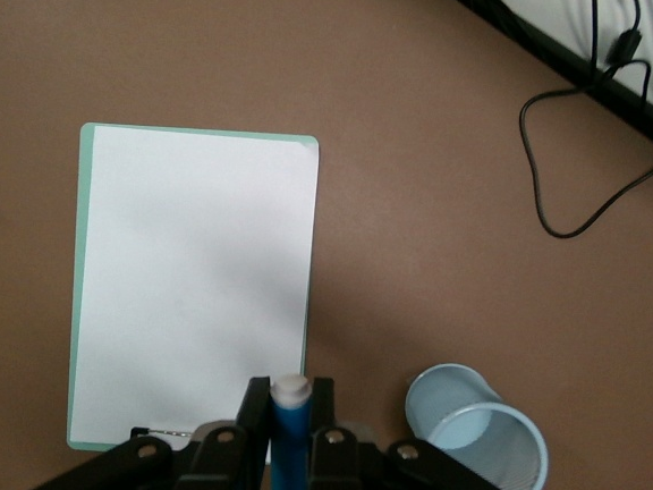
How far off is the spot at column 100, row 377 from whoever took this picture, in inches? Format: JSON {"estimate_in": 16.1}
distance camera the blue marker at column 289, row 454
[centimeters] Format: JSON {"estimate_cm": 14.6}
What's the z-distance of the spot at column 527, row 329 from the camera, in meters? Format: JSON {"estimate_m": 0.404}
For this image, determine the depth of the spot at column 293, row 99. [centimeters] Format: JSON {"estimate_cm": 40.1}
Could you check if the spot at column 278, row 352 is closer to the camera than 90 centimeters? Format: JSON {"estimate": true}
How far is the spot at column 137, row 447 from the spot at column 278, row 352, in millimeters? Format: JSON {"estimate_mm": 301}
